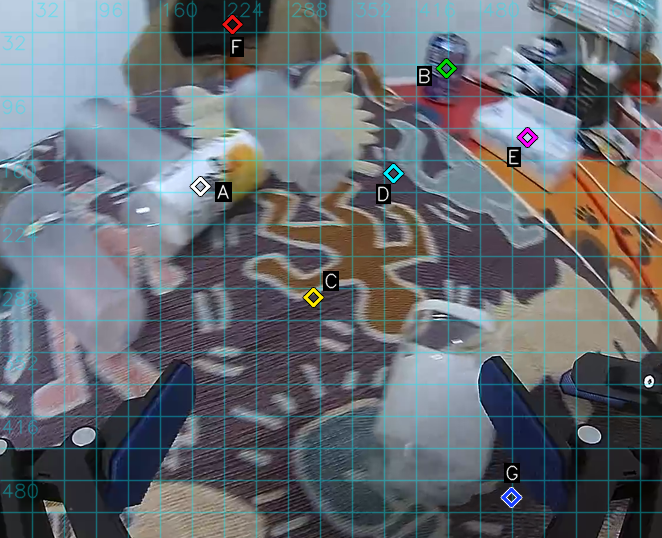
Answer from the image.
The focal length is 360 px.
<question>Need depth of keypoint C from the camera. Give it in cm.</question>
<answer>27 cm</answer>
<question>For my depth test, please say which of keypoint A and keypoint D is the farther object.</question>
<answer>keypoint D</answer>
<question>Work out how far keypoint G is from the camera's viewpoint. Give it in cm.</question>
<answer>18 cm</answer>
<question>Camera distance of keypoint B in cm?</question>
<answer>47 cm</answer>
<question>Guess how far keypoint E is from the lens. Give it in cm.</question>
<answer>38 cm</answer>
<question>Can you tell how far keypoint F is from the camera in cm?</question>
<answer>74 cm</answer>
